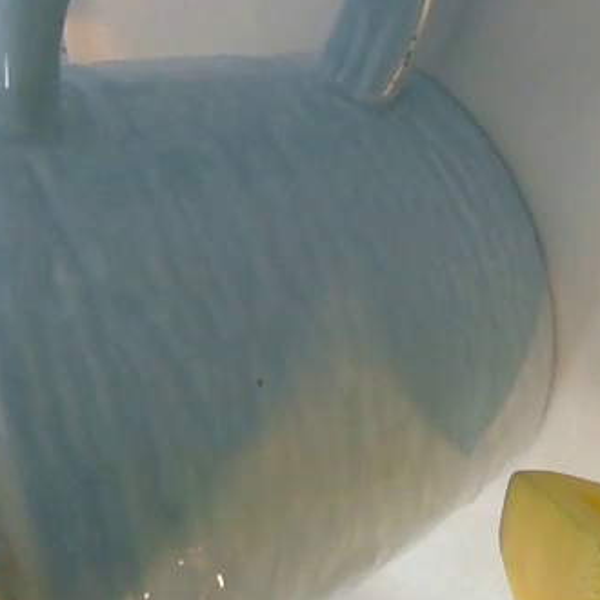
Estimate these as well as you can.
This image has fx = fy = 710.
the mug located at (224, 351) vertical offset from gripper line, end-effector frame: 29 millimeters up
the mug located at (224, 351) lateral offset from the fingertips: 3 millimeters left
the mug located at (224, 351) camera depth: 76 millimeters
